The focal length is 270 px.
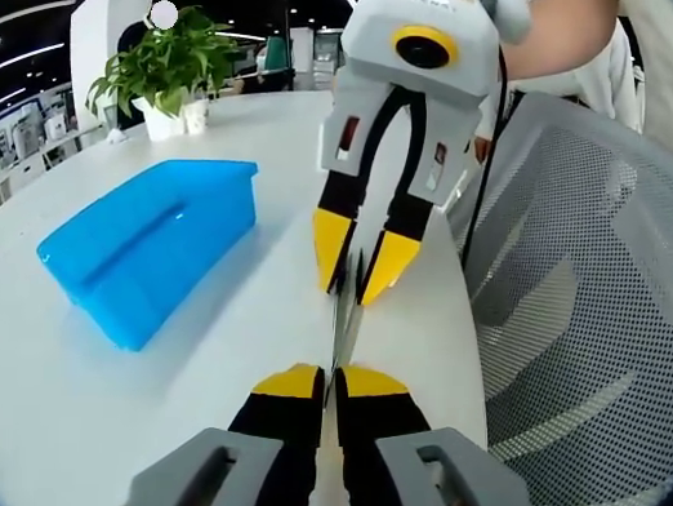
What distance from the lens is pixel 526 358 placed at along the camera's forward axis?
15.9 cm

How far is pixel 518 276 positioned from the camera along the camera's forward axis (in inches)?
8.26

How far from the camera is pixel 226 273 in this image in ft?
0.589

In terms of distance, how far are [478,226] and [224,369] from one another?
311mm

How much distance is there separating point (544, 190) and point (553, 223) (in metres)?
0.042

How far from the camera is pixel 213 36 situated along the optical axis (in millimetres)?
428

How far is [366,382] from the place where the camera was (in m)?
0.092

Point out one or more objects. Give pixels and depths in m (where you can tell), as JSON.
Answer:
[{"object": "plant", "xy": [168, 61], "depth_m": 0.363}, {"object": "blue container", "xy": [154, 249], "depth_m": 0.129}, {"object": "mesh chair", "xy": [593, 320]}, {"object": "thin metal tweezers", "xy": [344, 313], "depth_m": 0.158}]

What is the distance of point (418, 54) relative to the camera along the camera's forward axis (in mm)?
86

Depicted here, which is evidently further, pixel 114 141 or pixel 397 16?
pixel 114 141

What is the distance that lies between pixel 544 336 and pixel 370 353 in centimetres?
13.8

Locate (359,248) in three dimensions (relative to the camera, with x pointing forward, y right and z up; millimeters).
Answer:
(204, 17, 3)

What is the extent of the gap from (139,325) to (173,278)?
1.49 inches

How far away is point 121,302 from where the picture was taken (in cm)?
10.8

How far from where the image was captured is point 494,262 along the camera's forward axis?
0.834ft

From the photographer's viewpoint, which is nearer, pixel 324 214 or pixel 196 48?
pixel 324 214

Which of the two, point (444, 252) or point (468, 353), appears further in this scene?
point (444, 252)

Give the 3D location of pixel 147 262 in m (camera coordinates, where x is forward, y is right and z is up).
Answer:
(0.125, -0.104, -0.006)
